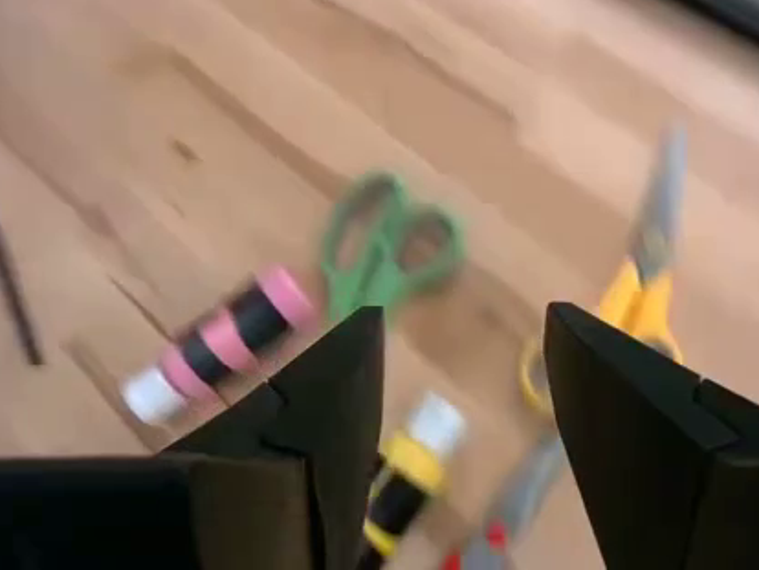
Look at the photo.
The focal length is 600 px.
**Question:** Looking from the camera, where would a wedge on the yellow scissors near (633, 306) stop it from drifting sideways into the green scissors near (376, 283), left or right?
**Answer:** left

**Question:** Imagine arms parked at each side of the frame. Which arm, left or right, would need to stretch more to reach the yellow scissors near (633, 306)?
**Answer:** left

